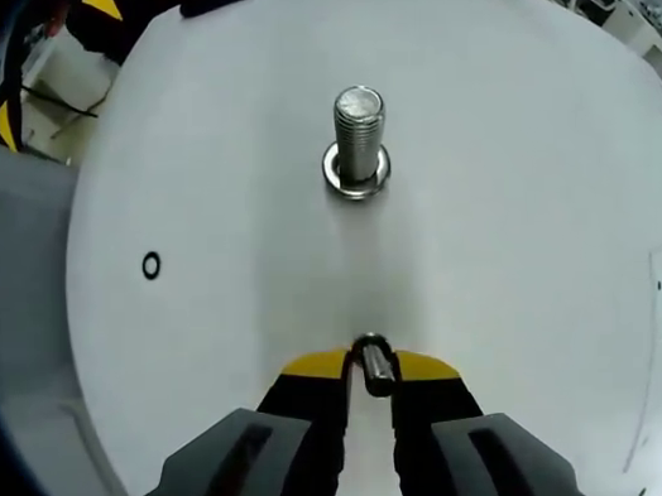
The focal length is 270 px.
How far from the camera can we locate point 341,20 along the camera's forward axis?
6.91 inches

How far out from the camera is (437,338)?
0.129 m

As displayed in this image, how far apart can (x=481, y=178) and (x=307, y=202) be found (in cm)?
10.6

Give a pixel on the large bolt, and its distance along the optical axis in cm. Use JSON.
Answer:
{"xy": [358, 152], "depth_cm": 10.2}

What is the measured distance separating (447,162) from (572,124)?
0.149 metres

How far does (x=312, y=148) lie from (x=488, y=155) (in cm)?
11.2

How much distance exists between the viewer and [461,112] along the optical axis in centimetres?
15.0

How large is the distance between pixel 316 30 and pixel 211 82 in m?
0.099

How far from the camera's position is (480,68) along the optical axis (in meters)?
0.157

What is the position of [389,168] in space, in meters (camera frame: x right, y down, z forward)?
(0.029, -0.041, 0.130)

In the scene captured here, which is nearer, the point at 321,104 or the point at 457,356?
the point at 457,356

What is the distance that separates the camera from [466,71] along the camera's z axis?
15.7 centimetres

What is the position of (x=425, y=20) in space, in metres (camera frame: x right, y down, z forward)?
(0.081, -0.211, 0.171)

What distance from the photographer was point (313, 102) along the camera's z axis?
15.9 centimetres

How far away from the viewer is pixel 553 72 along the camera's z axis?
154mm

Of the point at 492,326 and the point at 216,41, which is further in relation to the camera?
the point at 216,41

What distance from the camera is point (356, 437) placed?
0.123 meters

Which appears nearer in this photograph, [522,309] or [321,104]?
[522,309]

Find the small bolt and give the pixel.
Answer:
[373, 360]
